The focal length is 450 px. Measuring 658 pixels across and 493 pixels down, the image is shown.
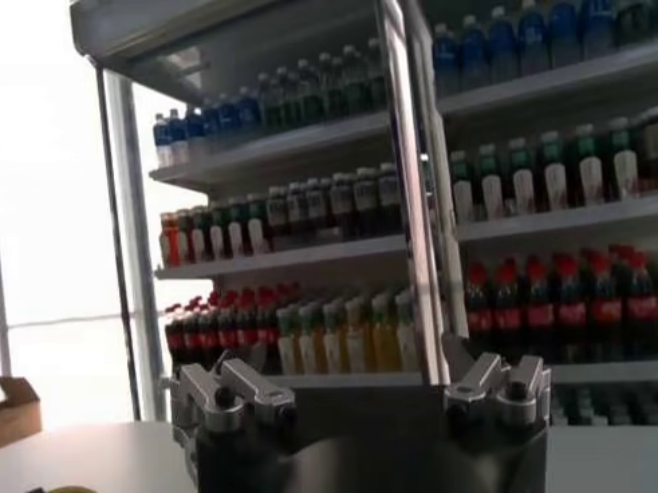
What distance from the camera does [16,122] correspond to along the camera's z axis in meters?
2.796

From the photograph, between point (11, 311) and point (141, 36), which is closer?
point (141, 36)

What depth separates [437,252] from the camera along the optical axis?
3.603ft

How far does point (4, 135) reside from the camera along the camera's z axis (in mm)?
2844

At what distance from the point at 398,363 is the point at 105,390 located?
207.4 centimetres

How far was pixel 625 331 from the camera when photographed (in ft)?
3.152

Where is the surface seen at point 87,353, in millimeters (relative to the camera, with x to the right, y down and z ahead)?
(-1394, 616, 2601)

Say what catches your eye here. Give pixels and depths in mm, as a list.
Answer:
- drink shelves (555,202): 1046 mm

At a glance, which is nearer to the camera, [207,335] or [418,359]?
[418,359]

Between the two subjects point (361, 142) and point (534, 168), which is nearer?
point (534, 168)

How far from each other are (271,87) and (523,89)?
738mm

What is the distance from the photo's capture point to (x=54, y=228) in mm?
2690

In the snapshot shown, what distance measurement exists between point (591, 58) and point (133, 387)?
1586 millimetres

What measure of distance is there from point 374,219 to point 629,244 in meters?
0.737

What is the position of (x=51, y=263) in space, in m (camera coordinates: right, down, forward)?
(-1.660, 0.101, 2.708)

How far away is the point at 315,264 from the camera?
162.0 cm

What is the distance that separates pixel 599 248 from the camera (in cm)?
125.9

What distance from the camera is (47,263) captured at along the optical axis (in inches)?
107.02
